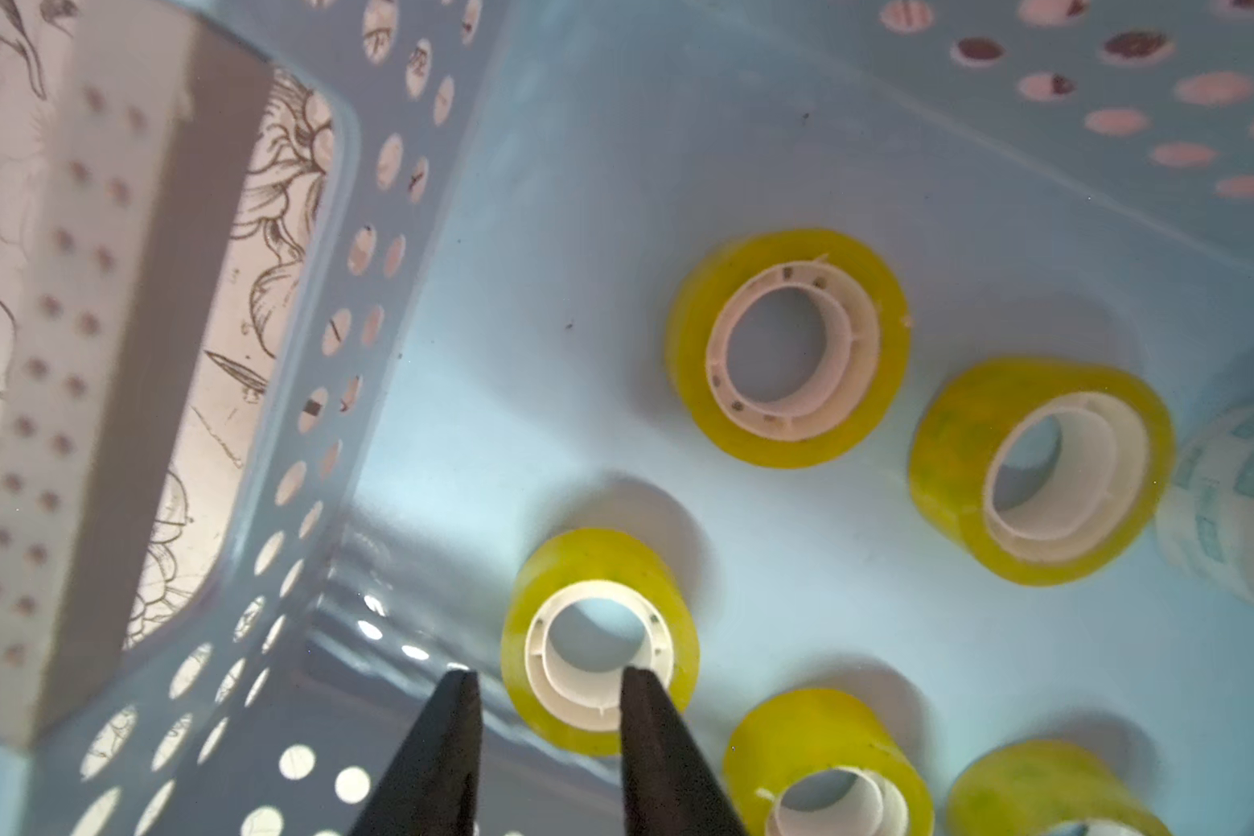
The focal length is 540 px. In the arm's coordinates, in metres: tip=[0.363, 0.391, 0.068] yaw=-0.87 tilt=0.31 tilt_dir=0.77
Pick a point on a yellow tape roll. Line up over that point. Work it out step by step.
Yellow tape roll: pixel (801, 430)
Where the gripper would land: (557, 597)
Offset right in the image ≈ 0.054 m
Offset up in the image ≈ 0.039 m
Image right, in the arm's axes = (cos(yaw), sin(yaw)) = (cos(-0.87), sin(-0.87)) = (0.645, -0.764)
Image up, in the arm's axes = (-sin(yaw), cos(yaw)) = (0.764, 0.645)
Move = offset right × image right + offset up × image up = 0.054 × (0.645, -0.764) + 0.039 × (0.764, 0.645) = (0.065, -0.016) m
Goal = tip + move = (0.363, 0.391) + (0.065, -0.016) = (0.428, 0.375) m
Distance to move = √(0.065² + (-0.016)²) = 0.067 m
Already lined up (within 0.02 m)? 0.067 ≥ 0.02, so no
